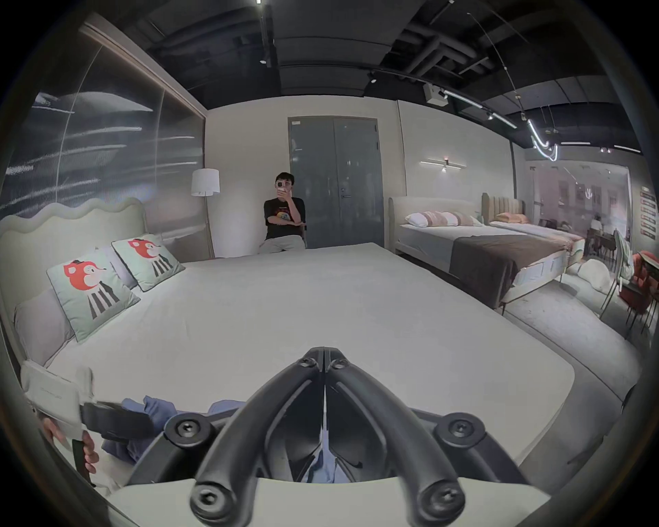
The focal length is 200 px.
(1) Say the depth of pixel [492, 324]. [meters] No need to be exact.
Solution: 0.40 m or so.
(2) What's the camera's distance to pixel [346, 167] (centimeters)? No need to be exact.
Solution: 280 cm or so.
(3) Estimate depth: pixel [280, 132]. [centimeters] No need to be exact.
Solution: 251 cm from the camera.
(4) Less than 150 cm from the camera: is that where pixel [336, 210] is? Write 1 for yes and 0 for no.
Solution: 0
